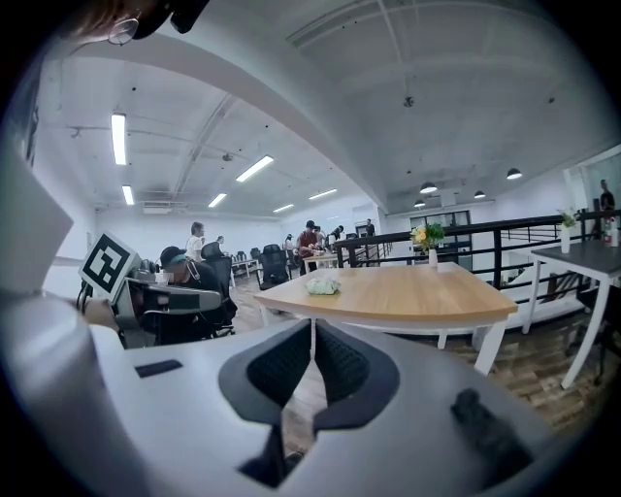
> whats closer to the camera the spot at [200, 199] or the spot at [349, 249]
The spot at [349, 249]
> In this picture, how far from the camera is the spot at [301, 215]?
660 centimetres
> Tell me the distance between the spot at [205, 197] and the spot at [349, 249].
610 centimetres
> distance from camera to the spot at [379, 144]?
323 centimetres
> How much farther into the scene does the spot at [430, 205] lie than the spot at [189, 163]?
277 centimetres
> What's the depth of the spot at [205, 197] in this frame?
488 centimetres
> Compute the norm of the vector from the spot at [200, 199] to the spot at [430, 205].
982 centimetres
